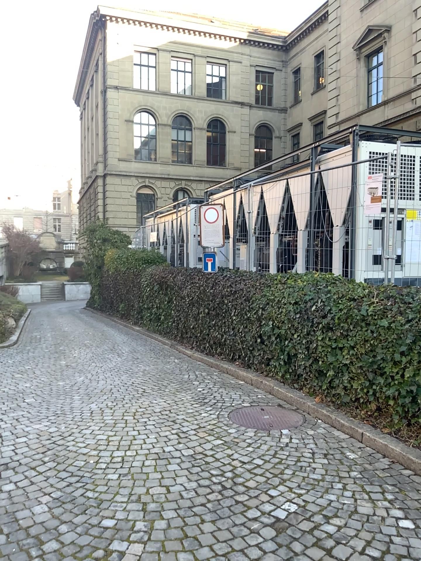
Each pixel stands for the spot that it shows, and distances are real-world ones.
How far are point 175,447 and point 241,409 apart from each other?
3.51 feet

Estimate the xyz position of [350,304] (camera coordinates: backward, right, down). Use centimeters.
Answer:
(-455, 137, 29)

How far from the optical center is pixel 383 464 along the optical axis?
3.43 m

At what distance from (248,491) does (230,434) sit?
37.8 inches

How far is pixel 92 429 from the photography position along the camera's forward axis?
4.16 meters

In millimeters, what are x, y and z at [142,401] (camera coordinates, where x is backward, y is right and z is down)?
(-4934, -704, 1330)

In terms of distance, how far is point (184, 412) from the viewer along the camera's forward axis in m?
4.63

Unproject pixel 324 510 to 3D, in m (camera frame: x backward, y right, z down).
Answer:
(-2.87, 0.70, 1.44)

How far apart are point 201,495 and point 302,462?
0.86 m

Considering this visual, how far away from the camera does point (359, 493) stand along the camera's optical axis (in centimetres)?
305

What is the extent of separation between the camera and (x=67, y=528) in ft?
8.85

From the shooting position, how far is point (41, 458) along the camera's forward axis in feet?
11.8

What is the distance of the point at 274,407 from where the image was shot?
4781 millimetres

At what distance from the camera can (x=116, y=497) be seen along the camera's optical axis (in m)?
3.04

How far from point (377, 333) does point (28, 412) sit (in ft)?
11.0

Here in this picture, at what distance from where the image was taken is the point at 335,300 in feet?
15.7
